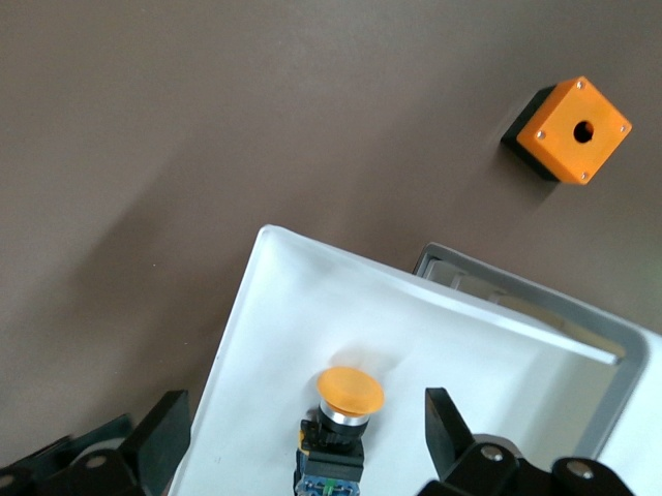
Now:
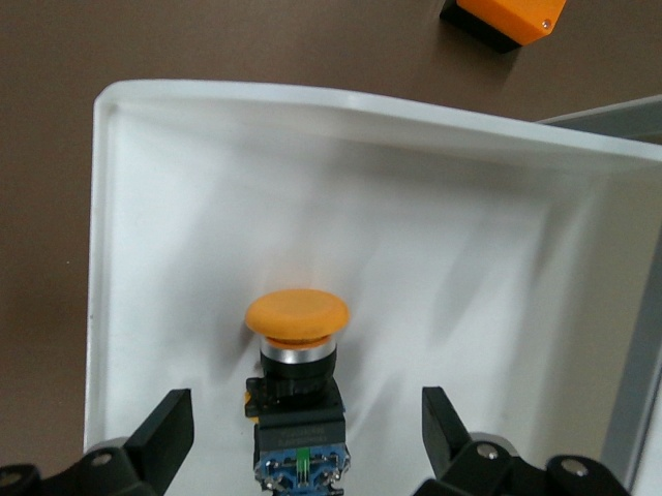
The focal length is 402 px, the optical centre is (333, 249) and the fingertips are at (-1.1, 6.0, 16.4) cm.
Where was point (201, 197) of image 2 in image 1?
[304, 294]
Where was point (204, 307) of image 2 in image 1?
[289, 362]
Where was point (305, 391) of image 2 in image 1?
[343, 442]
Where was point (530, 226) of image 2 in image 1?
[522, 360]
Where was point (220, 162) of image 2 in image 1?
[323, 278]
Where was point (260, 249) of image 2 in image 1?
[333, 334]
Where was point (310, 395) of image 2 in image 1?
[345, 445]
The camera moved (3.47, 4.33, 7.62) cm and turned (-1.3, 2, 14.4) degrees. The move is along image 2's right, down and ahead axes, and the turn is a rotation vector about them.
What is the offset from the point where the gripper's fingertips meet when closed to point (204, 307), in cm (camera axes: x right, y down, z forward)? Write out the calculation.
Match in image 1: (289, 362)
Lens distortion: small
Without the rotation = (289, 362) rotated by (1.3, -2, -14.4) degrees = (304, 362)
Shift in x = 304 - 204 = 100 px
Pixels from centre = 304 - 333 = -29 px
Depth = (focal length * move right - pixels from centre * move ahead) / shift = (402 * 3.47 - (-29) * 7.62) / 100 = (1394.94 - (-220.98)) / 100 = 1615.92 / 100 = 16.2 cm
Right of the camera = (x - centre x) * depth / focal length = (204 - 333) * 16.2 / 402 = -5.2 cm
Down from the camera = (y - centre y) * depth / focal length = (307 - 249) * 16.2 / 402 = 2.3 cm
From the fingertips = (right, down, depth) - fingertips = (-5.2, 2.3, 16.2) - (-1.1, 6.0, 16.4) = (-4.1, -3.7, -0.2) cm
Between the fingers? no
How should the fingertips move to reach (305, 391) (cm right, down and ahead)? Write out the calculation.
Match in image 1: (343, 442)
Lens distortion: small
Without the rotation = (343, 442) rotated by (1.3, -2, -14.4) degrees = (375, 424)
Shift in x = 375 - 305 = 70 px
Pixels from centre = 375 - 333 = 42 px
Depth = (focal length * move right - pixels from centre * move ahead) / shift = (402 * 3.47 - 42 * 7.62) / 70 = (1394.94 - 320.04) / 70 = 1074.9 / 70 = 15.4 cm
Right of the camera = (x - centre x) * depth / focal length = (305 - 333) * 15.4 / 402 = -1.1 cm
Down from the camera = (y - centre y) * depth / focal length = (391 - 249) * 15.4 / 402 = 5.4 cm
From the fingertips = (right, down, depth) - fingertips = (-1.1, 5.4, 15.4) - (-1.1, 6.0, 16.4) = (0.0, -0.6, -1.0) cm
Between the fingers? yes
